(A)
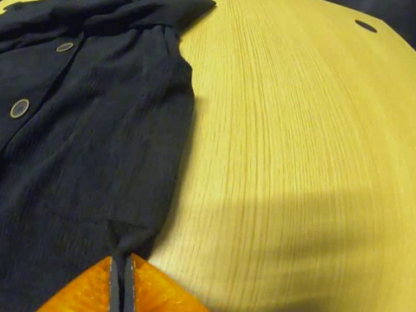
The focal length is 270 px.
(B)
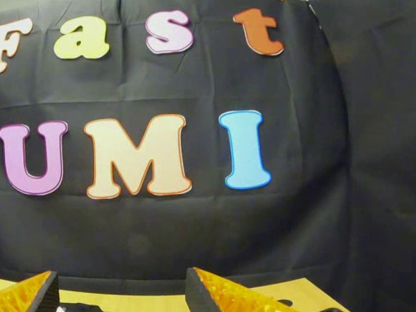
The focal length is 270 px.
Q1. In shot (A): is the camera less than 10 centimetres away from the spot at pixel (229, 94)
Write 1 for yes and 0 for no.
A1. 0

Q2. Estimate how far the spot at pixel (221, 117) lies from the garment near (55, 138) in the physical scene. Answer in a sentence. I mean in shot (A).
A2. distance from the garment near (55, 138) to the spot at pixel (221, 117) is roughly 14.0 centimetres

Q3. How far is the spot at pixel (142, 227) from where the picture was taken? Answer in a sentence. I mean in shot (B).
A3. Looking through the camera, the spot at pixel (142, 227) is about 85.0 centimetres away.

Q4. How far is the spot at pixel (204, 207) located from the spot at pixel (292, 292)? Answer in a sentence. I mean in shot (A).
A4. The straight-line distance between the spot at pixel (204, 207) and the spot at pixel (292, 292) is 9.0 centimetres.

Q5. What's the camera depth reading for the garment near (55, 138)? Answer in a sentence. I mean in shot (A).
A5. The garment near (55, 138) is at a depth of 19.0 centimetres.

